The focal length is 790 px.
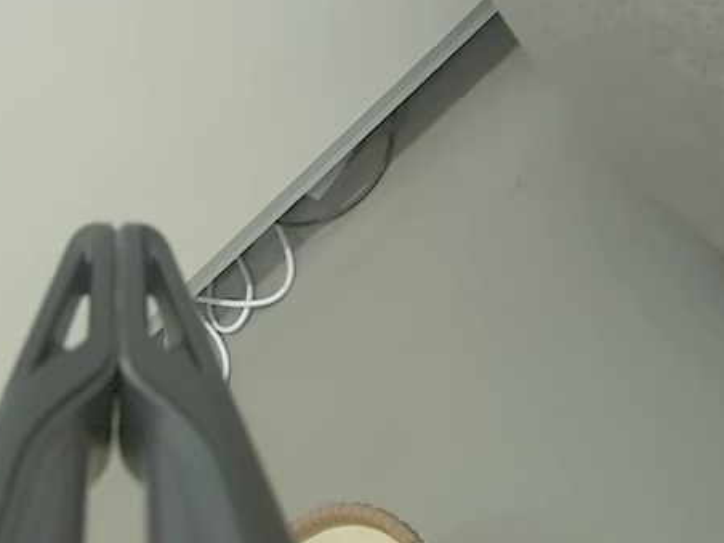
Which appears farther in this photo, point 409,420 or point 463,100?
point 463,100

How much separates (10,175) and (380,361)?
37.3 cm

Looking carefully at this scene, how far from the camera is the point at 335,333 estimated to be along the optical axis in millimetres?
781

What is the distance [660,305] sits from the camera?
617 millimetres

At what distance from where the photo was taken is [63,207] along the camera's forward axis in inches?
27.77

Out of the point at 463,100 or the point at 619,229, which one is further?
the point at 463,100

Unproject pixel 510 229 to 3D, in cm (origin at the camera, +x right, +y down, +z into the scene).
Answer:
(11.9, -3.7, 72.5)

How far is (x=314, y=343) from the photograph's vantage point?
0.79 meters

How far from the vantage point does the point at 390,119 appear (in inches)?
35.05

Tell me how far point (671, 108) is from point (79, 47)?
474 millimetres

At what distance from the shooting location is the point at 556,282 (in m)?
0.67

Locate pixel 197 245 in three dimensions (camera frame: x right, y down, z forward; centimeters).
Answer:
(-16.4, -2.5, 79.1)

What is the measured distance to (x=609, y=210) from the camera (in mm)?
679

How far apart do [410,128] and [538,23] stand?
45.8cm

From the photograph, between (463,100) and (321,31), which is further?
(463,100)

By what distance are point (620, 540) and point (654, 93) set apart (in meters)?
0.32

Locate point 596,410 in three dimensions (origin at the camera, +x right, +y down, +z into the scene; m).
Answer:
(0.151, 0.093, 0.604)

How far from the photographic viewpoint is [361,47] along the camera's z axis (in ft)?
2.42

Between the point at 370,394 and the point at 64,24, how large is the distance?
0.41m

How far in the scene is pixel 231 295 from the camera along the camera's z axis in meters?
0.89

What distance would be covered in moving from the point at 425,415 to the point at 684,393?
185 mm
